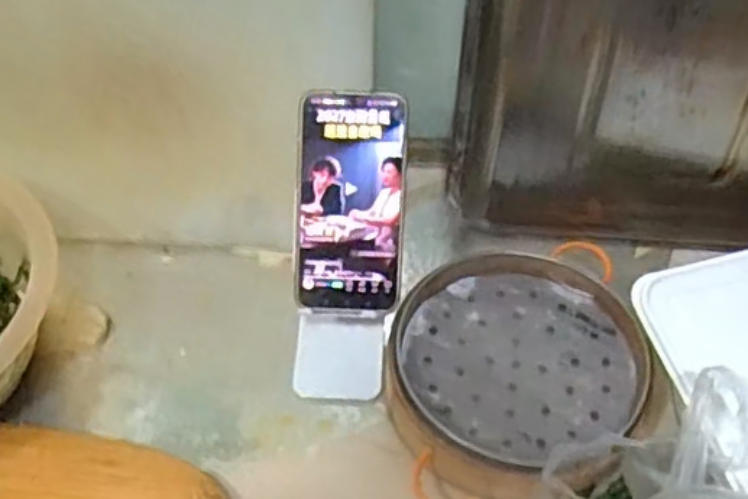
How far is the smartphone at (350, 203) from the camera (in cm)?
54.5
